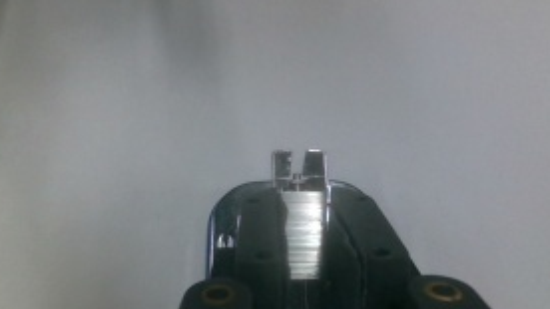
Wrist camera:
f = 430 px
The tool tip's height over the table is 3.9cm.
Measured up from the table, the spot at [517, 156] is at 0.0cm.
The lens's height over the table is 14.1cm.
